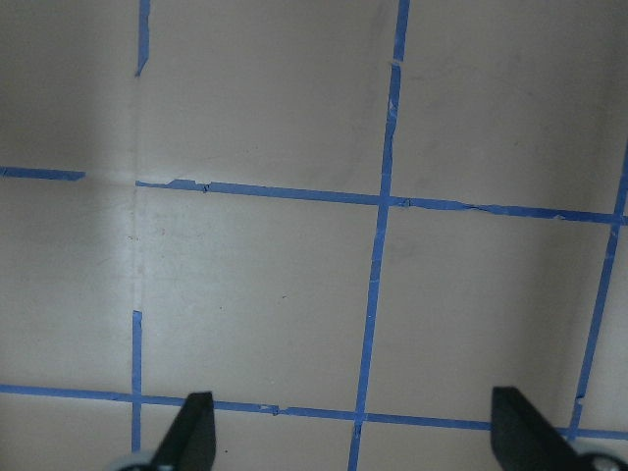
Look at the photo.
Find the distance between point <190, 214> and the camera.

46.3 cm

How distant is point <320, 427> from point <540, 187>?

34.3 cm

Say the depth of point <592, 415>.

49.9 cm

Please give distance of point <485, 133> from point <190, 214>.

30.2 cm

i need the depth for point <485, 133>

44.5 cm

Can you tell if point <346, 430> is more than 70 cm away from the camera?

no

